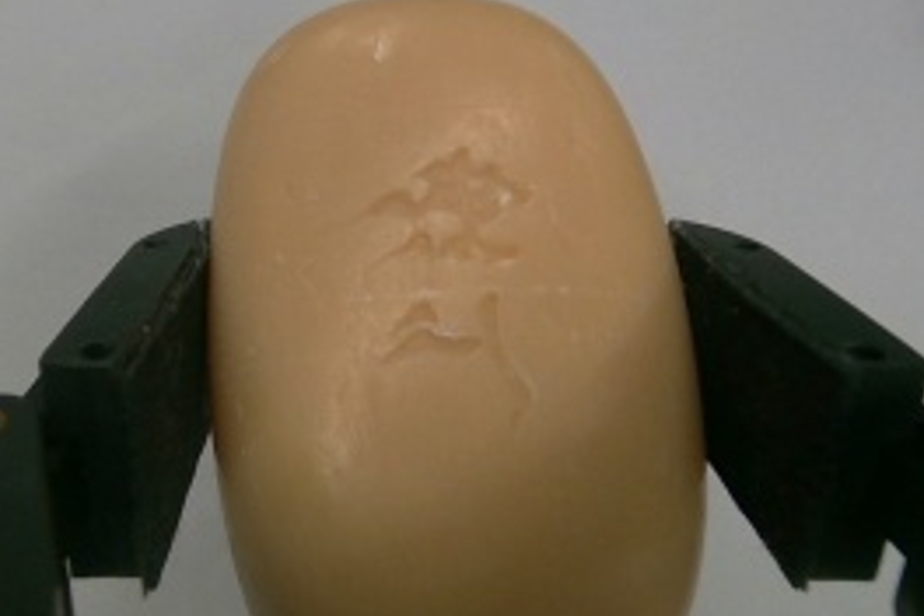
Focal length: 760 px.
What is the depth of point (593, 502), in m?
0.072
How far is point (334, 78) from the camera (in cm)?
8.8
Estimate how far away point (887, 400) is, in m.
0.065
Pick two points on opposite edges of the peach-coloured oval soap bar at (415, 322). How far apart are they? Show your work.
Actual span ≈ 5.1 cm
Edges: (215, 322), (684, 322)
Span in pixels = 684 - 215 = 469 px
